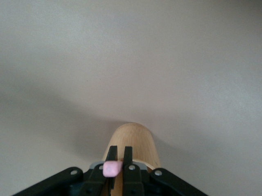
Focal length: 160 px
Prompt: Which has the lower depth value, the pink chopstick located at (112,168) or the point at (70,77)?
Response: the pink chopstick located at (112,168)

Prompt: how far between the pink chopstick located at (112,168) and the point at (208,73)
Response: 23.4cm

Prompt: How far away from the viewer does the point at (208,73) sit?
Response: 27.0cm

